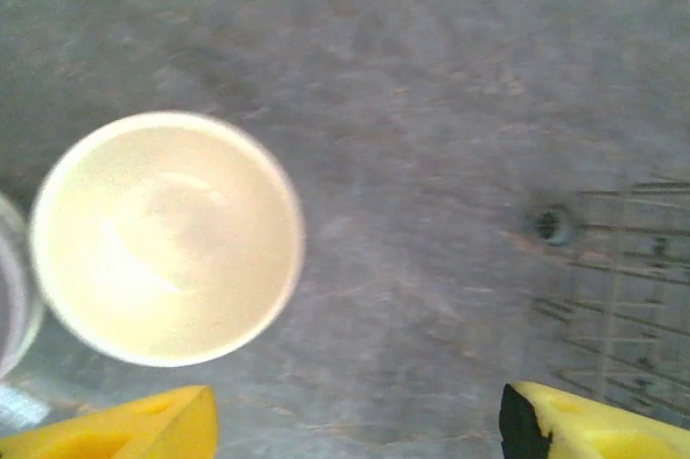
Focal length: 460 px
The cream-white round ceramic bowl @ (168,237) is positioned to the gripper's left.
The remaining forward travel before the fingers are even with the cream-white round ceramic bowl is 0.160 m.
